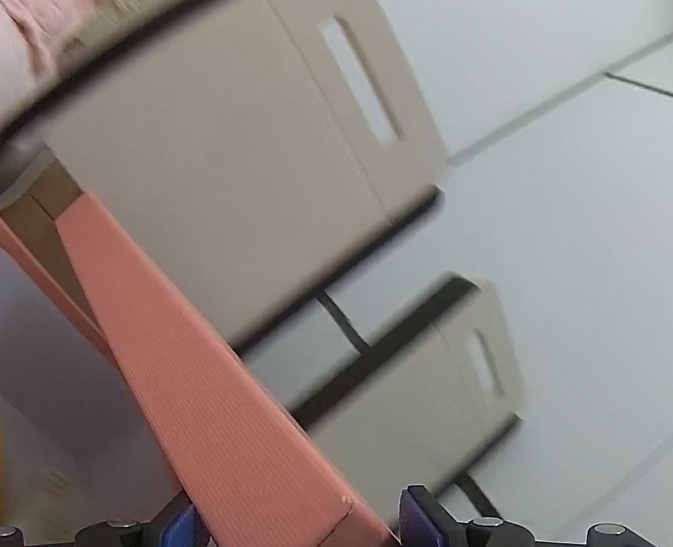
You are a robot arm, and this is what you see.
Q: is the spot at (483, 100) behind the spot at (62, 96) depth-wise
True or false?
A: true
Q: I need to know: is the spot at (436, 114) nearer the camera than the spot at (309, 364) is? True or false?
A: false
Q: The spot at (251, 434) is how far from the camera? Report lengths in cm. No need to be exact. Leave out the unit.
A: 13
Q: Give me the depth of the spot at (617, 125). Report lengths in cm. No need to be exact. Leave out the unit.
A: 149
